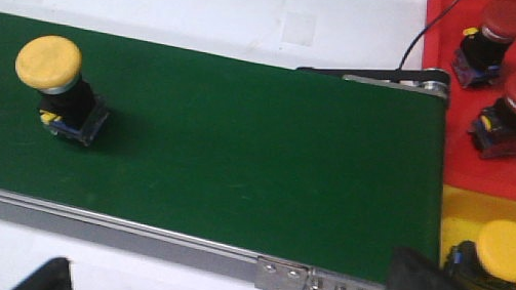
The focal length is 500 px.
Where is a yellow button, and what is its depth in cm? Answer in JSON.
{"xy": [509, 251], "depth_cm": 30.7}
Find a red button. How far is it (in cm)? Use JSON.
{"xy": [507, 18], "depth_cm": 39.8}
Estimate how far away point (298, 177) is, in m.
0.34
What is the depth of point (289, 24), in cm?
50.1
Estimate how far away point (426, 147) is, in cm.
35.1
